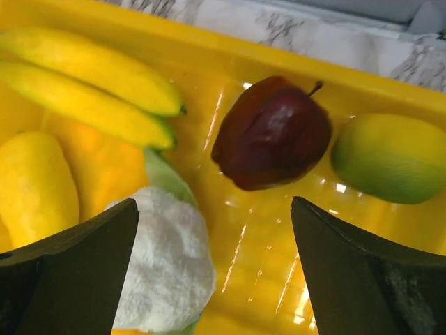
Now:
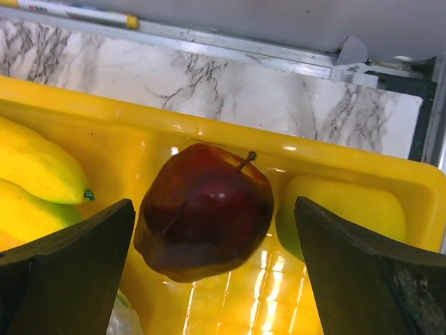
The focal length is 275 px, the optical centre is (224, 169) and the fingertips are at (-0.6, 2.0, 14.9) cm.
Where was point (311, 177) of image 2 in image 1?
[368, 114]
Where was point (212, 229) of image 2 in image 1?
[280, 135]
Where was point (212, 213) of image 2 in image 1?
[282, 121]
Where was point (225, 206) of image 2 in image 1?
[293, 117]
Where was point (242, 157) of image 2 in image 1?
[310, 90]
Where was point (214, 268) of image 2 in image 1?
[276, 173]
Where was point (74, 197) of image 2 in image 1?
[173, 109]
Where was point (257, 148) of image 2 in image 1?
[324, 80]
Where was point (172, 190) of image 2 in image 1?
[251, 104]
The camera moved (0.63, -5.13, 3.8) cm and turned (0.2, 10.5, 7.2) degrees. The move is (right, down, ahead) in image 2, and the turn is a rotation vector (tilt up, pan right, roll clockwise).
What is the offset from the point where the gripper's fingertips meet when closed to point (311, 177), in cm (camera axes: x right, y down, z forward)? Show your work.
Match in image 1: (368, 114)
Lens distortion: small
Corrected for the turn = (368, 114) rotated by (-0.2, -10.5, -7.2) degrees = (302, 106)
Shift in y = 106 - 177 = -71 px
Pixels from centre = 106 - 169 = -63 px
Depth = (focal length * move down - pixels from centre * move ahead) / shift = (275 * (-5.13) - (-63) * 3.8) / (-71) = (-1410.75 - (-239.4)) / (-71) = -1171.35 / (-71) = 16.5 cm
Right of the camera = (x - centre x) * depth / focal length = (311 - 224) * 16.5 / 275 = 5.2 cm
Down from the camera = (y - centre y) * depth / focal length = (177 - 169) * 16.5 / 275 = 0.5 cm
From the fingertips = (right, down, depth) - fingertips = (5.2, 0.5, 16.5) - (-0.6, 2.0, 14.9) = (5.8, -1.5, 1.6) cm
Between the fingers? no
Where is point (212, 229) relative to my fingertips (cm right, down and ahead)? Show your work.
Match in image 1: (280, 135)
Lens distortion: small
Corrected for the turn = (280, 135) rotated by (-0.2, -10.5, -7.2) degrees = (224, 133)
Shift in y = 133 - 229 = -96 px
Pixels from centre = 133 - 169 = -36 px
Depth = (focal length * move down - pixels from centre * move ahead) / shift = (275 * (-5.13) - (-36) * 3.8) / (-96) = (-1410.75 - (-136.8)) / (-96) = -1273.95 / (-96) = 13.3 cm
Right of the camera = (x - centre x) * depth / focal length = (212 - 224) * 13.3 / 275 = -0.6 cm
Down from the camera = (y - centre y) * depth / focal length = (229 - 169) * 13.3 / 275 = 2.9 cm
From the fingertips = (right, down, depth) - fingertips = (-0.6, 2.9, 13.3) - (-0.6, 2.0, 14.9) = (0.0, 0.9, -1.6) cm
Between the fingers? yes
